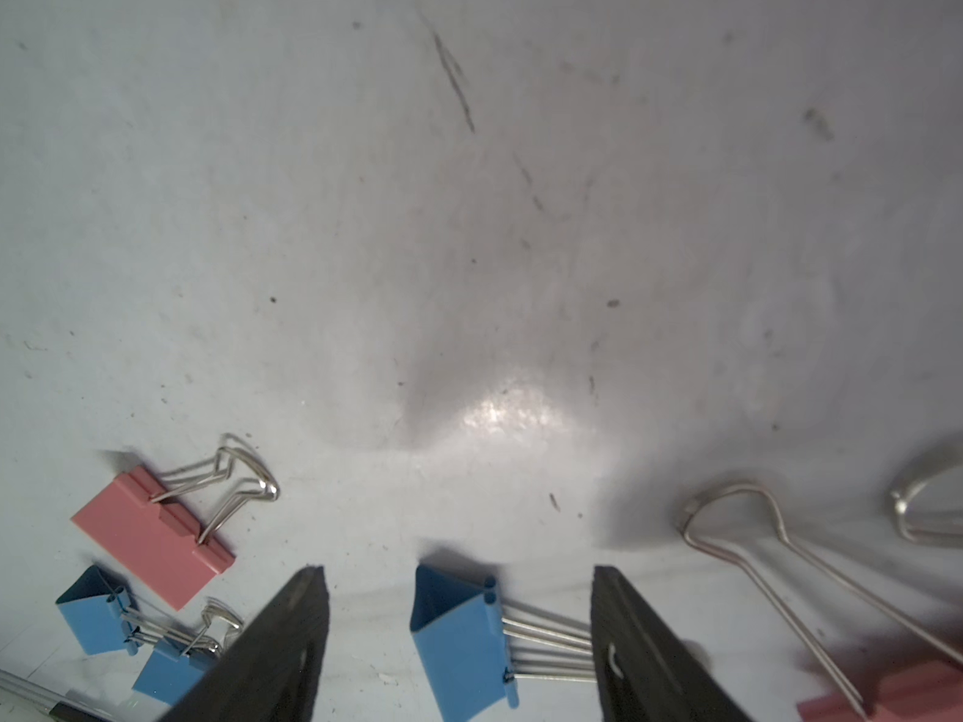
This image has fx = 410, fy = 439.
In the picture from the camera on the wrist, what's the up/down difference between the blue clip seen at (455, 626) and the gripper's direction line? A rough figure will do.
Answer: down by 3cm
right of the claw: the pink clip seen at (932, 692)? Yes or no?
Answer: yes
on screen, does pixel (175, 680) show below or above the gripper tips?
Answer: below
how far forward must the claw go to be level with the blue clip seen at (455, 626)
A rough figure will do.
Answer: 1cm
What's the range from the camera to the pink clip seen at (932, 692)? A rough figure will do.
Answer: 8cm
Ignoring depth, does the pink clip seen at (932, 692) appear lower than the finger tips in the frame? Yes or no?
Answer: yes
